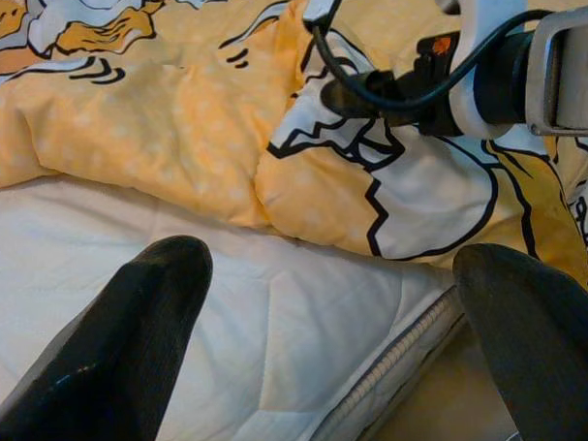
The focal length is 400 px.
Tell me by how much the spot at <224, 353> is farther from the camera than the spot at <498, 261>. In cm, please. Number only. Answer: 17.3
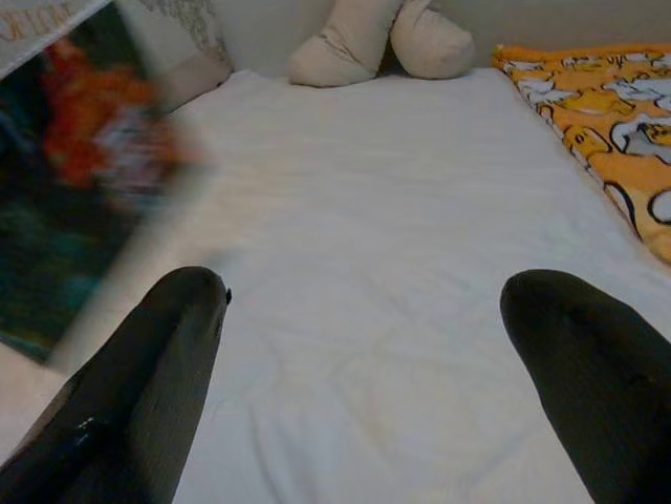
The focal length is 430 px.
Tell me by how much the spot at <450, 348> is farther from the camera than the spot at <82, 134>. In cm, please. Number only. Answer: 7.1
